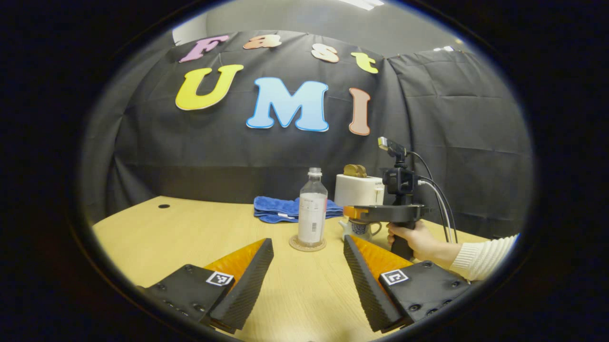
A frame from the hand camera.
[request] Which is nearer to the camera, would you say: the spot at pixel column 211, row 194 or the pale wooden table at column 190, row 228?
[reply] pale wooden table at column 190, row 228
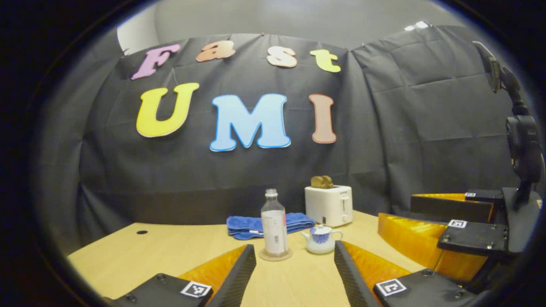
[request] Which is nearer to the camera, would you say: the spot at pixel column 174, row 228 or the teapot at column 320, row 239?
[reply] teapot at column 320, row 239
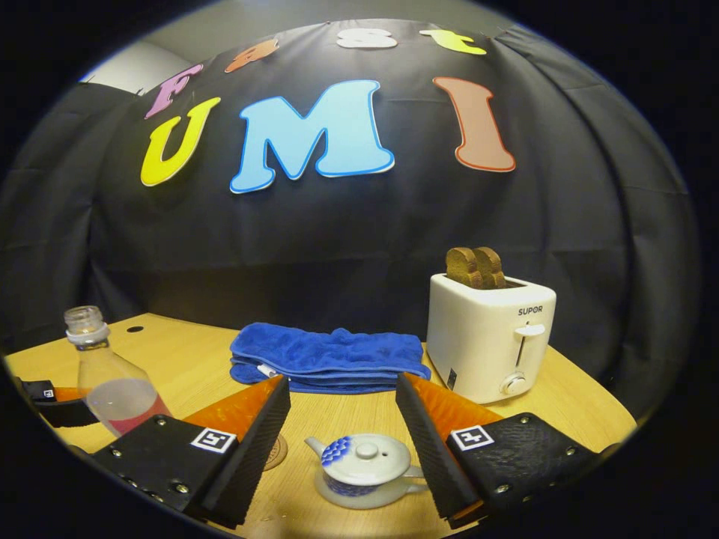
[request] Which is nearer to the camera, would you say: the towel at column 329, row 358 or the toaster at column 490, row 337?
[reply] toaster
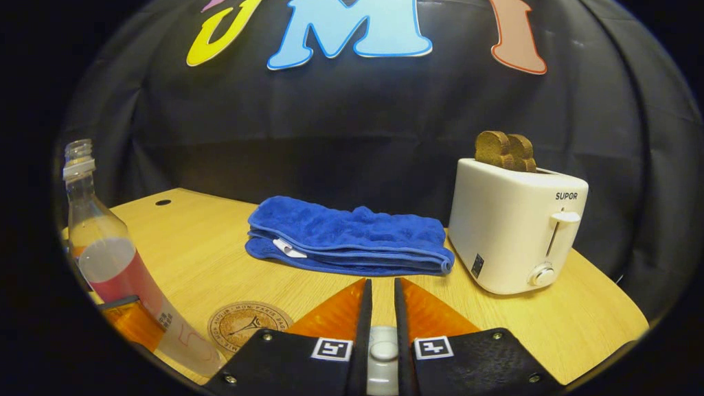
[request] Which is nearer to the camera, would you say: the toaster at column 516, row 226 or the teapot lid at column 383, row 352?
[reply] teapot lid
